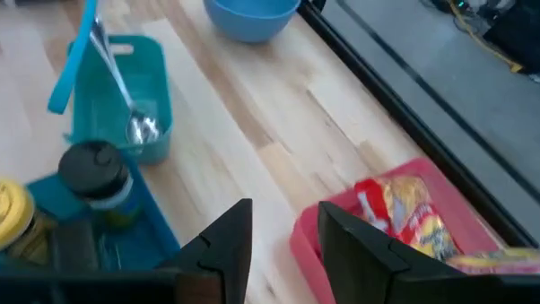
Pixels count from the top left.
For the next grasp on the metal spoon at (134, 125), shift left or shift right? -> That's left.
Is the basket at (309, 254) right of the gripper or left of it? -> Right.
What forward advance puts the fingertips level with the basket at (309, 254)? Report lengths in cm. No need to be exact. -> That'd be 12 centimeters.
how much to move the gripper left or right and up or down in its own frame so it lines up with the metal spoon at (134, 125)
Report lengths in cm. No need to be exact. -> Move the gripper 15 centimeters left and 2 centimeters down.
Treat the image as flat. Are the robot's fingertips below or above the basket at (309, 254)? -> The robot's fingertips appear above the basket at (309, 254) in the image.
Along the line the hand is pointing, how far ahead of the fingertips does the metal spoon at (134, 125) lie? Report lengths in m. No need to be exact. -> Still 0.23 meters.
